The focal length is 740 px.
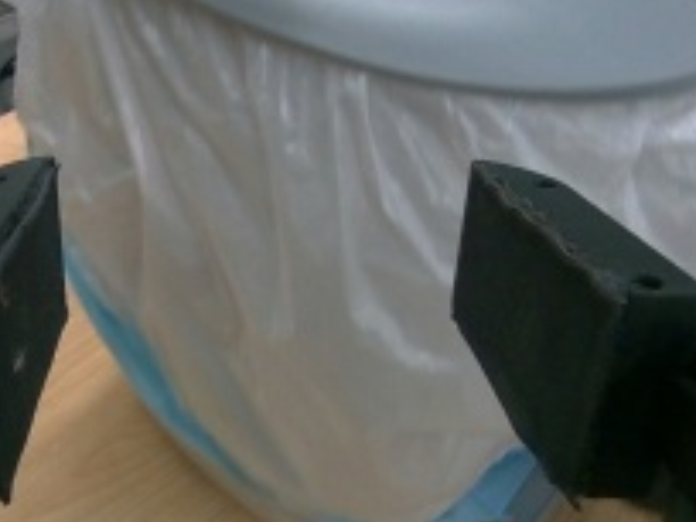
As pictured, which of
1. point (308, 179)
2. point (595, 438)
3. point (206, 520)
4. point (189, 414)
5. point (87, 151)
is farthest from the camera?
point (206, 520)

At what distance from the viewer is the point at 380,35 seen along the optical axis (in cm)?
15.9

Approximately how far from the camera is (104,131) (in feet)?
0.681

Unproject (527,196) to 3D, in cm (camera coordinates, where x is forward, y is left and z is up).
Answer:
(10.1, -2.3, 0.9)

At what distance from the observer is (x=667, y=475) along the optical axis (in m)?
0.086

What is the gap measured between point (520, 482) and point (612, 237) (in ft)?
0.849

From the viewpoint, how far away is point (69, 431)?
0.341 metres

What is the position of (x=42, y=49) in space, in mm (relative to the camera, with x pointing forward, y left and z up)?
(207, 91, 63)

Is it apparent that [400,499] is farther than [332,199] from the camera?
Yes

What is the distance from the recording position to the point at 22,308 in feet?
0.277

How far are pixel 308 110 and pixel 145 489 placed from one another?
0.230 meters

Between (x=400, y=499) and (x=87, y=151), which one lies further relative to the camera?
(x=400, y=499)

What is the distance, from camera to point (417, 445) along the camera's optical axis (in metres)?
0.220

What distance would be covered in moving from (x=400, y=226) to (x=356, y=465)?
0.084 meters

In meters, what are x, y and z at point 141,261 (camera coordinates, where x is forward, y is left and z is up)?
(0.226, 0.065, 0.000)

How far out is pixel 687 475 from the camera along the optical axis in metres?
0.082

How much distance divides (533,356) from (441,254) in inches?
3.45

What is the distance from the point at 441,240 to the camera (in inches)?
7.12

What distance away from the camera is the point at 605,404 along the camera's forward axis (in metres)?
0.085

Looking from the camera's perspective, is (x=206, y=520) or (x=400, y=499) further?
(x=206, y=520)

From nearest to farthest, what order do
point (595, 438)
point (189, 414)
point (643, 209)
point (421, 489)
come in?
1. point (595, 438)
2. point (643, 209)
3. point (421, 489)
4. point (189, 414)
